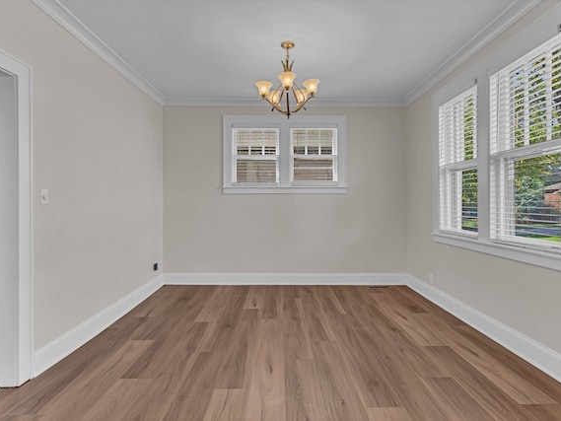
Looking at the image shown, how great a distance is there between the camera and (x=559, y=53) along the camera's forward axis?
2265mm

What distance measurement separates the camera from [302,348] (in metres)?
2.76

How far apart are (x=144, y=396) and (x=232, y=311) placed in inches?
66.7

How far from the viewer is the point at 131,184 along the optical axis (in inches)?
155

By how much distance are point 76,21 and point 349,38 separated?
2.37m

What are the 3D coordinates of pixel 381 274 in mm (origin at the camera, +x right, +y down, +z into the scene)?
(1507, 961, 4982)

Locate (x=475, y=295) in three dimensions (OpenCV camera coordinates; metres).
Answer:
(1.89, 0.82, 3.22)

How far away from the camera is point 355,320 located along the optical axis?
3.43 metres

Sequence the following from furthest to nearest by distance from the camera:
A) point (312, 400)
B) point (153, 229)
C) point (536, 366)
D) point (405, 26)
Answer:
point (153, 229) > point (405, 26) > point (536, 366) > point (312, 400)

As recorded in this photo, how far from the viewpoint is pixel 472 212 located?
339 cm

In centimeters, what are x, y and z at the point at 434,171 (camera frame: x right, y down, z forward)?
(188, -48, 407)

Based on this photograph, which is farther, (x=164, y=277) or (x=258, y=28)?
(x=164, y=277)

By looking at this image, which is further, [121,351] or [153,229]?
[153,229]

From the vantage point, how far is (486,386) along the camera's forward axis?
2.16 meters

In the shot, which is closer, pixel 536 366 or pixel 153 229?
pixel 536 366

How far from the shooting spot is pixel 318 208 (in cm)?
497

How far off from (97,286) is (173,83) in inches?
103

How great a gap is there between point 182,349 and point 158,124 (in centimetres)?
326

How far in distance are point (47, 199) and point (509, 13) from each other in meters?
3.90

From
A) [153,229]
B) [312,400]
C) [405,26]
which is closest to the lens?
[312,400]

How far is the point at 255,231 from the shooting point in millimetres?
4981

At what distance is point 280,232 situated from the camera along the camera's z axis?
16.3ft

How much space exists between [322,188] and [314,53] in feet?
6.61
